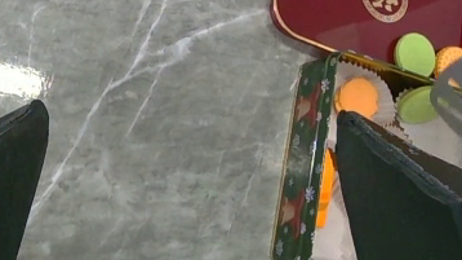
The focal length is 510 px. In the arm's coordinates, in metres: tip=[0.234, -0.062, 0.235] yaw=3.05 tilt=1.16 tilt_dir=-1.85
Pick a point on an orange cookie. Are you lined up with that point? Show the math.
Orange cookie: at (356, 95)
Going straight down, the gripper lands at: (77, 154)
Offset right in the picture ≈ 0.221 m
Offset up in the picture ≈ 0.054 m
Picture right, in the arm's axes = (cos(yaw), sin(yaw)) = (cos(3.05), sin(3.05)) = (-0.996, 0.091)
Picture up, in the arm's axes = (-sin(yaw), cos(yaw)) = (-0.091, -0.996)
Move = offset right · picture right + offset up · picture up = 0.221 · (-0.996, 0.091) + 0.054 · (-0.091, -0.996) = (-0.225, -0.034) m
Goal = tip + move = (0.234, -0.062) + (-0.225, -0.034) = (0.009, -0.096) m
Length of the move = √((-0.225)² + (-0.034)²) = 0.228 m
Lined up (within 0.02 m)? 0.228 ≥ 0.02, so no
